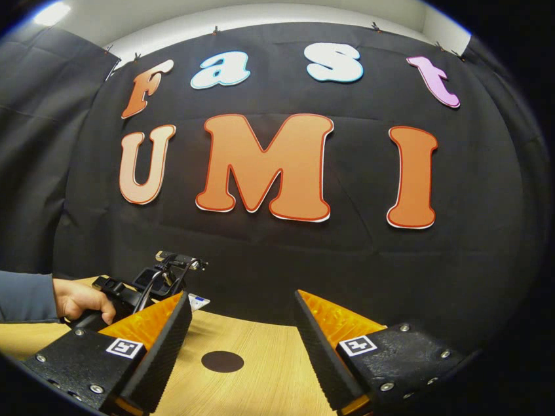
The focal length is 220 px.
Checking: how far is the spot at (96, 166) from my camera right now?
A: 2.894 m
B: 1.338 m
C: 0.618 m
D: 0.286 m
C
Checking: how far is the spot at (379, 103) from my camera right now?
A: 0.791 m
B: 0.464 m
B
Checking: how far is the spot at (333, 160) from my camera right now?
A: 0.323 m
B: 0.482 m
B
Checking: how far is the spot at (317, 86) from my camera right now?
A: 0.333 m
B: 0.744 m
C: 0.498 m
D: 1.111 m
C
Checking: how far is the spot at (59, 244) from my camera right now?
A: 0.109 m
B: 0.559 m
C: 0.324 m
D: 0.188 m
B
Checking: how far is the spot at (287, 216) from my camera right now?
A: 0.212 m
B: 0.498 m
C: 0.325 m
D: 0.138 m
B
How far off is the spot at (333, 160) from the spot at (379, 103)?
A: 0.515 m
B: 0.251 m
B
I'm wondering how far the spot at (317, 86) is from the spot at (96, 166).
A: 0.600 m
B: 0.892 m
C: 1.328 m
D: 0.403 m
B
